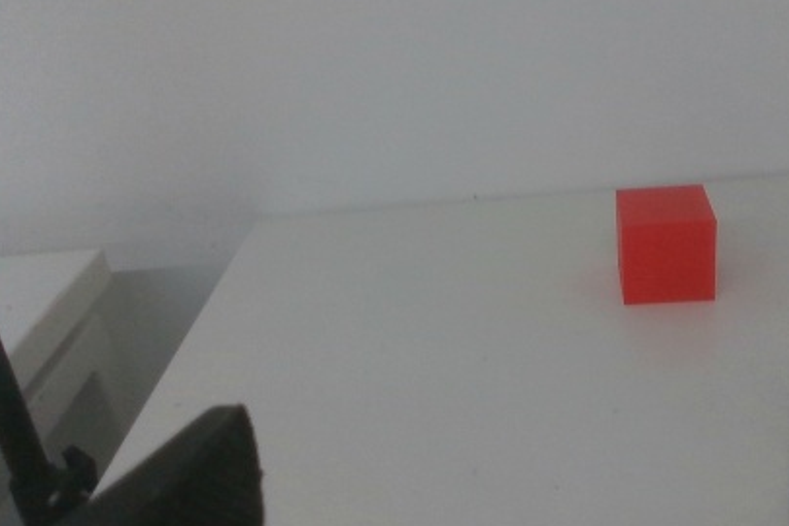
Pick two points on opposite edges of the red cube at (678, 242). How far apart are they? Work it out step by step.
Real size ~ 5.4 cm
Opposite edges: (618, 246), (713, 241)
Size in the image = sqrt((713 - 618)**2 + (246 - 241)**2) = 95 px
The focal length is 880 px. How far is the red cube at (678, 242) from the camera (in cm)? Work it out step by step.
Depth = focal length * real size / size in the image = 880 * 5.4 / 95 = 50.0 cm
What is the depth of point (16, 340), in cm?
54.9
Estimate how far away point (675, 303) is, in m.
0.512
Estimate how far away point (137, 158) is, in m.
0.668
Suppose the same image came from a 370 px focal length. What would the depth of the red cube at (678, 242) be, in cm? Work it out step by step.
Depth = focal length * real size / size in the image = 370 * 5.4 / 95 = 21.0 cm
